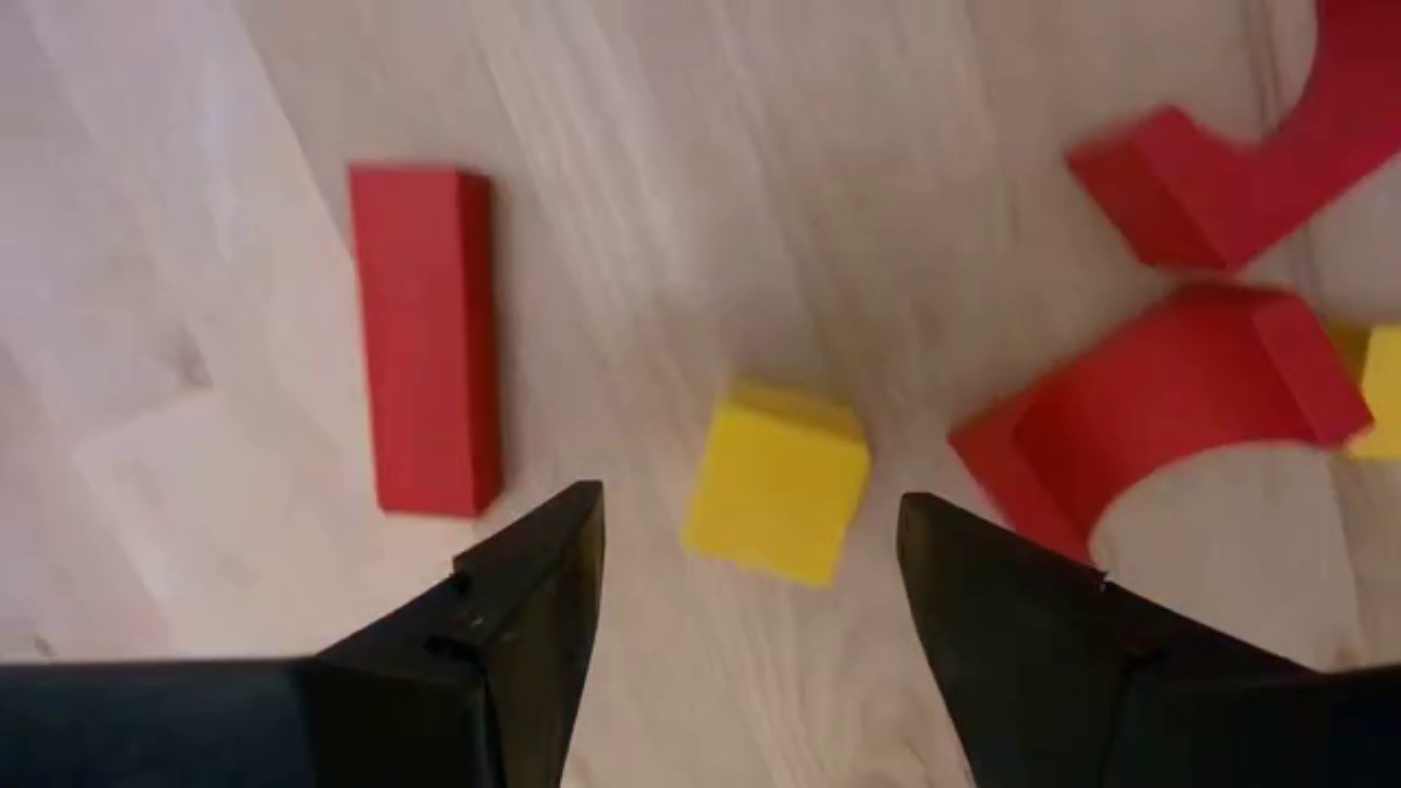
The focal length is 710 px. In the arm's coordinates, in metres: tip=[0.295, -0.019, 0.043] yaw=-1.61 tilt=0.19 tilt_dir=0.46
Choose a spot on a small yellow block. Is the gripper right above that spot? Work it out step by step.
Small yellow block: at (778, 482)
Going straight down, the gripper lands at: (772, 484)
Error right in the picture ≈ 0.001 m
Error up in the picture ≈ 0.000 m
Picture right, in the arm's axes = (cos(yaw), sin(yaw)) = (cos(-1.61), sin(-1.61)) = (-0.039, -0.999)
Picture up, in the arm's axes = (-sin(yaw), cos(yaw)) = (0.999, -0.039)
Move = error right * picture right + error up * picture up = 0.001 * (-0.039, -0.999) + 0.000 * (0.999, -0.039) = (0.000, -0.001) m
New position = tip + move = (0.295, -0.019) + (0.000, -0.001) = (0.295, -0.020) m
Distance to move = sqrt(0.000^2 + (-0.001)^2) = 0.001 m
Lined up (within 0.02 m)? 0.001 < 0.02, so yes
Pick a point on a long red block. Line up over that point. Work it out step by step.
Long red block: at (425, 340)
Going straight down, the gripper lands at: (772, 484)
Error right in the picture ≈ -0.072 m
Error up in the picture ≈ 0.024 m
Picture right, in the arm's axes = (cos(yaw), sin(yaw)) = (cos(-1.61), sin(-1.61)) = (-0.039, -0.999)
Picture up, in the arm's axes = (-sin(yaw), cos(yaw)) = (0.999, -0.039)
Move = error right * picture right + error up * picture up = -0.072 * (-0.039, -0.999) + 0.024 * (0.999, -0.039) = (0.027, 0.071) m
New position = tip + move = (0.295, -0.019) + (0.027, 0.071) = (0.322, 0.052) m
Distance to move = sqrt(0.027^2 + 0.071^2) = 0.076 m
Lined up to begin with (within 0.02 m)? 0.076 >= 0.02, so no
